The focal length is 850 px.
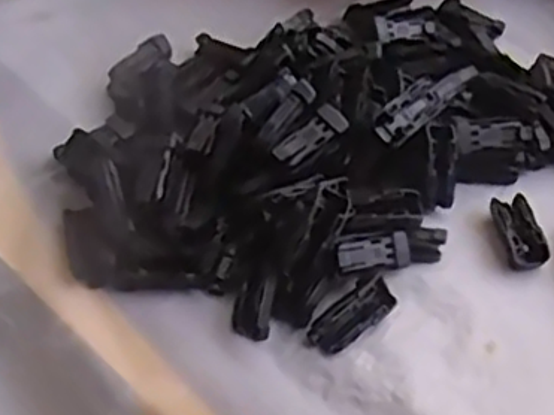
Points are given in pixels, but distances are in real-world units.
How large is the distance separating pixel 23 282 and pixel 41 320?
0.02 meters

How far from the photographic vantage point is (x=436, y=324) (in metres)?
0.44

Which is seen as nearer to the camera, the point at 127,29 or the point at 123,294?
the point at 123,294

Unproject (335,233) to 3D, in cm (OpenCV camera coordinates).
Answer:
(3.0, 1.3, 43.0)

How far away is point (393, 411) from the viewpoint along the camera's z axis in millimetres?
401

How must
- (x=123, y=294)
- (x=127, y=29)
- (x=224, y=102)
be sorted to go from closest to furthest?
(x=123, y=294) < (x=224, y=102) < (x=127, y=29)

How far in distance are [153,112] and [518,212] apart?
0.22m

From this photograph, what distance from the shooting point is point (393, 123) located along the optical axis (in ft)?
1.55

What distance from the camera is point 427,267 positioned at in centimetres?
45.6

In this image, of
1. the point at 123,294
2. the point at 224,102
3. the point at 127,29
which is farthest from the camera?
the point at 127,29

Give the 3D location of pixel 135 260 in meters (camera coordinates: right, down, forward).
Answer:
(-0.073, 0.028, 0.450)

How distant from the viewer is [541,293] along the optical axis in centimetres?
44.9

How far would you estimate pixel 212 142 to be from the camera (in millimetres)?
484

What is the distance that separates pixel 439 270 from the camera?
45.7cm

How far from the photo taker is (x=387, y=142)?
0.47 m

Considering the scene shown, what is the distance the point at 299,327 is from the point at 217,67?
19.3cm

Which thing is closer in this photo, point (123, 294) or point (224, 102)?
point (123, 294)

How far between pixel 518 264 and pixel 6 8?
371 mm

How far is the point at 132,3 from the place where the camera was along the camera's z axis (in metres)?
0.60

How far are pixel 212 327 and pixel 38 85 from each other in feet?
0.67

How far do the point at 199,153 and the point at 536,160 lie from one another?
0.20 meters

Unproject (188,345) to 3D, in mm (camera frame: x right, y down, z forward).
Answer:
(-44, 70, 429)
